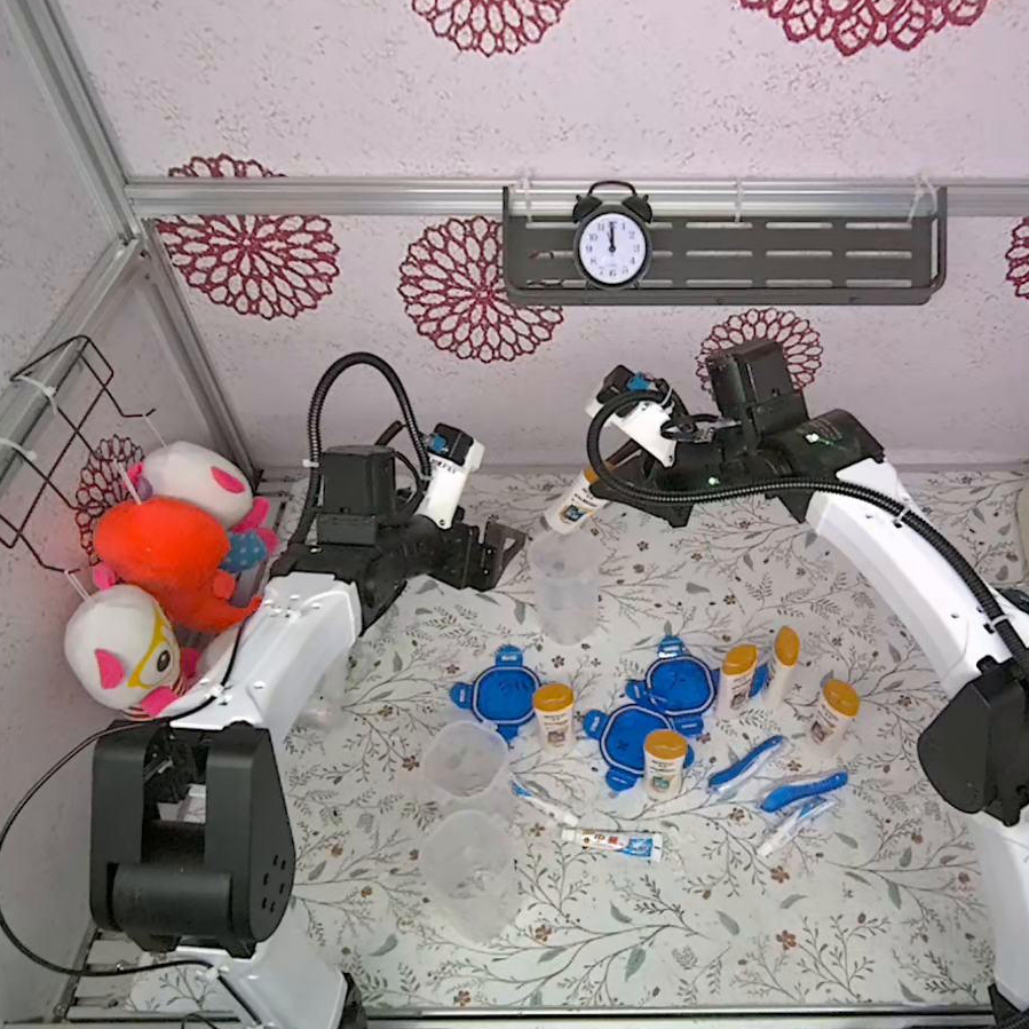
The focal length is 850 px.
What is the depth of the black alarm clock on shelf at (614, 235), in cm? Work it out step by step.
Actual size ≈ 12.5 cm
Endpoints: (614, 180), (614, 290)
Size in the image = 290 - 180 = 110 px
Depth = focal length * actual size / size in the image = 850 * 12.5 / 110 = 96.6 cm
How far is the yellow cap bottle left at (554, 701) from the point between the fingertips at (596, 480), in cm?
22.9
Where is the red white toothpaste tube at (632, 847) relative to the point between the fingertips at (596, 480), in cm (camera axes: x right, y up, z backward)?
3.6, -37.6, -2.9
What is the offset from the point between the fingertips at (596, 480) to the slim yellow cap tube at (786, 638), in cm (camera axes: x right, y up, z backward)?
20.4, -16.4, -7.2
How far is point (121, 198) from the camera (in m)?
0.927
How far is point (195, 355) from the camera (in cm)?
109.0
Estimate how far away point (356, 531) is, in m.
0.707
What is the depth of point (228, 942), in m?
0.487
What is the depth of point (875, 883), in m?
0.871
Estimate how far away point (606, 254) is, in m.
0.919
